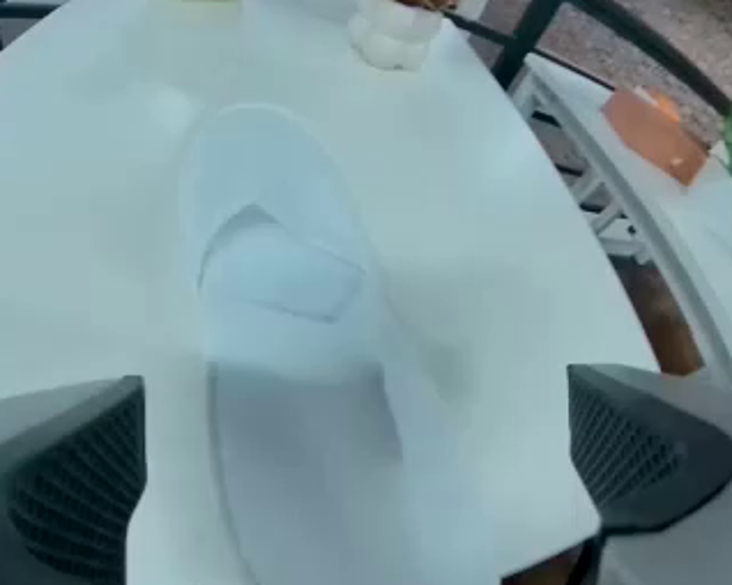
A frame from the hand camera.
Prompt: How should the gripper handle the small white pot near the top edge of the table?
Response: Hold it gently around its sides and keep it upright so that it doesn't tip or spill anything inside.

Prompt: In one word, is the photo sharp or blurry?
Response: Blurry

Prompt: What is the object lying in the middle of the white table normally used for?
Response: It is worn on the foot, usually indoors.

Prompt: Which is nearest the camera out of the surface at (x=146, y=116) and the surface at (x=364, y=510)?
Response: surface at (x=364, y=510)

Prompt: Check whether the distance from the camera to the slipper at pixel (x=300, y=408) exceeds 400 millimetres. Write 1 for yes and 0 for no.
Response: 0

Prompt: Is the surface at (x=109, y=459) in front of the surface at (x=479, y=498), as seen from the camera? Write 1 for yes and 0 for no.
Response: 1

